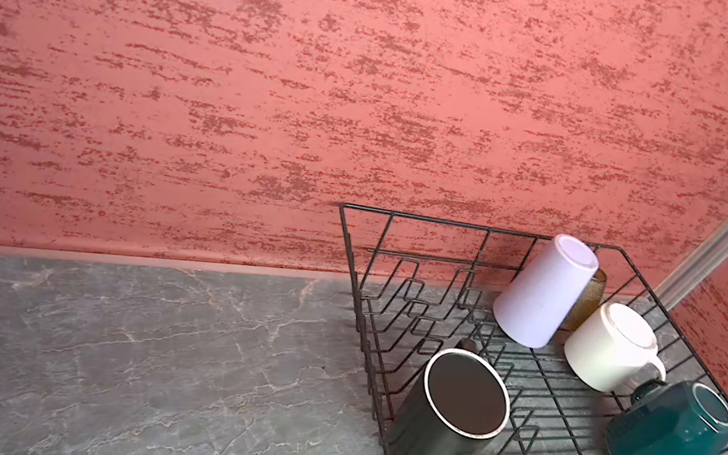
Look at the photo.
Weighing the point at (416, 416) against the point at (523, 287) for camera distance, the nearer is the point at (416, 416).
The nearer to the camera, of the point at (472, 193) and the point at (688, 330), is the point at (472, 193).
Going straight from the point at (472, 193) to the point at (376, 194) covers 12.9 cm.
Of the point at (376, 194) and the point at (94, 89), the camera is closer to the point at (94, 89).
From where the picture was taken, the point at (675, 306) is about 83.3 cm away.
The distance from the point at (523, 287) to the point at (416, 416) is 26.2 cm.
